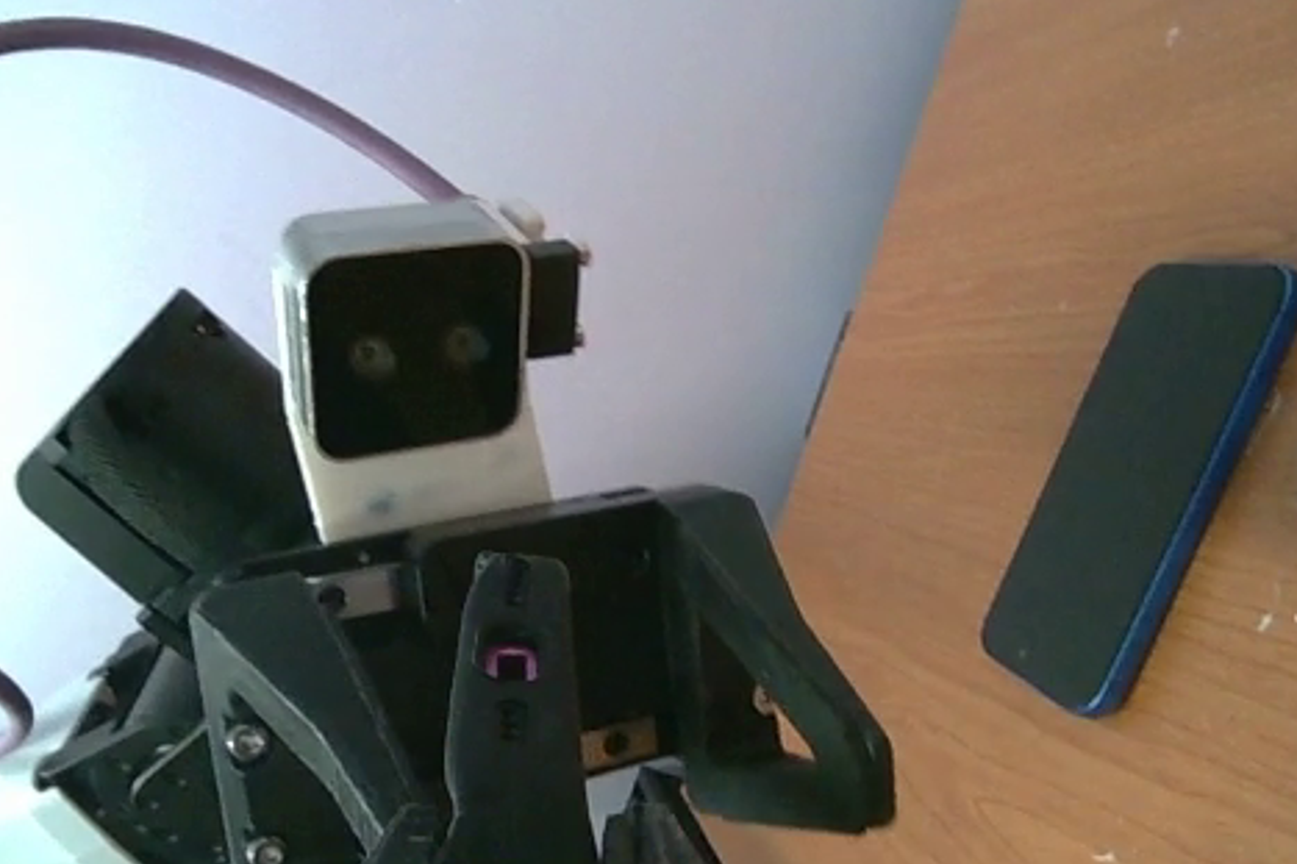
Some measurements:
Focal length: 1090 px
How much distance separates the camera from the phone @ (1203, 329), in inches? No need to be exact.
13 in

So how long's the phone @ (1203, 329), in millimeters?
146 mm

